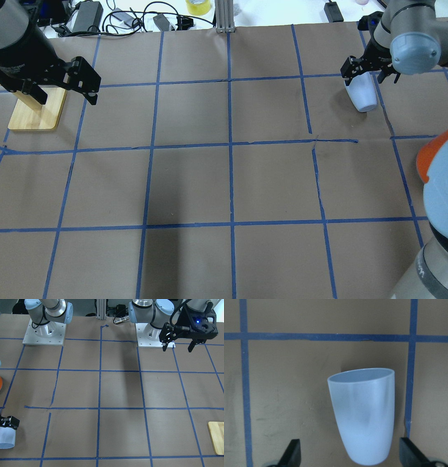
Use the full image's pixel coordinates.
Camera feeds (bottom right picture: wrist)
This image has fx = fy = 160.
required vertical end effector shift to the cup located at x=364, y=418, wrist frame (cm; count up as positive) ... 2.0
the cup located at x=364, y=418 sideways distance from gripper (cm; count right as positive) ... 1.7
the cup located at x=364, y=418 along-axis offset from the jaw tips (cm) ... 1.2
